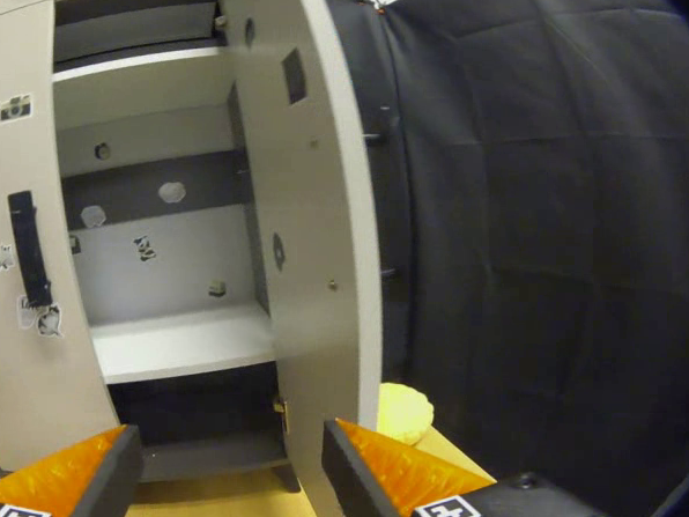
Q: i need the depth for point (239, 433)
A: 53.6 cm.
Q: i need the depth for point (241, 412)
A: 59.3 cm.
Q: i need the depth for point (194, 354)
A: 43.2 cm.
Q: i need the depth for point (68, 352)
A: 30.6 cm.
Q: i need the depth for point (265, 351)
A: 44.2 cm.
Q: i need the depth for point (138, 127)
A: 53.9 cm.
